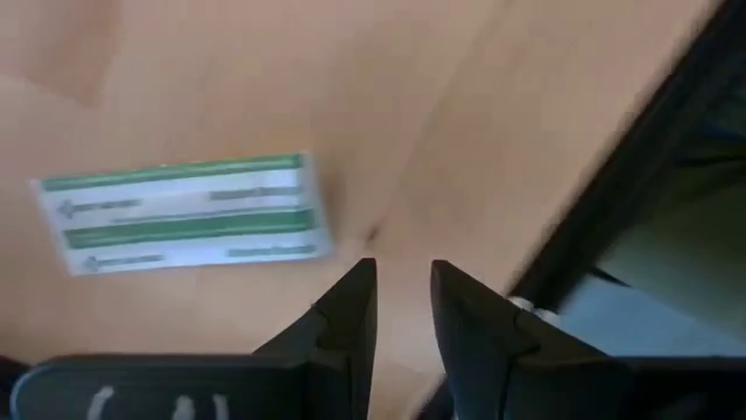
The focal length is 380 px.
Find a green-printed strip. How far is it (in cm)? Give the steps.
Position in the image: (187, 212)
Endpoints: (51, 228), (322, 204)
Size in pixels = sqrt((322 - 51)^2 + (228 - 204)^2) = 272 px
Real size: about 9.0 cm
Depth = focal length * real size / size in pixels = 380 * 9.0 / 272 = 12.6 cm
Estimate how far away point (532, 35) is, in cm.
10.1
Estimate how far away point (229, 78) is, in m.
0.106
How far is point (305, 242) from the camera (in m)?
0.124
